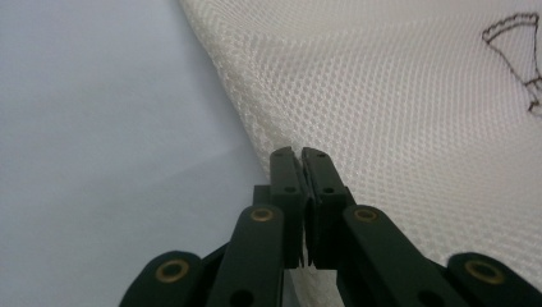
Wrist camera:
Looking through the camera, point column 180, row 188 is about 0.14m away.
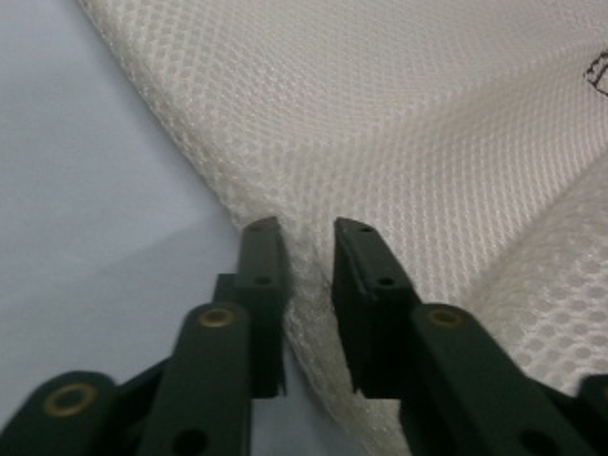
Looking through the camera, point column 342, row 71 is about 0.17m away.
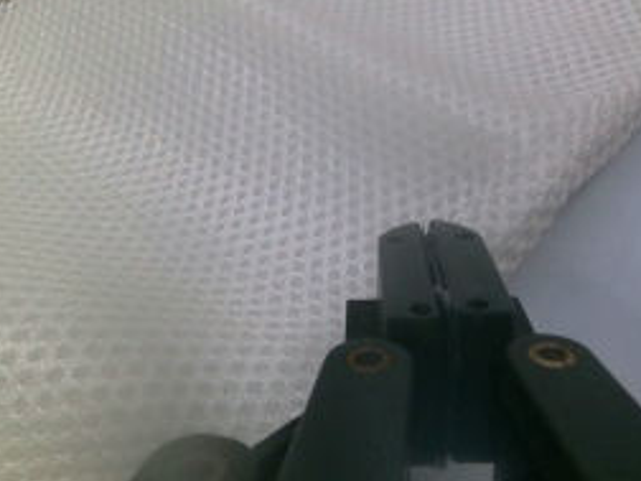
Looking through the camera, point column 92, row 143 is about 0.17m away.
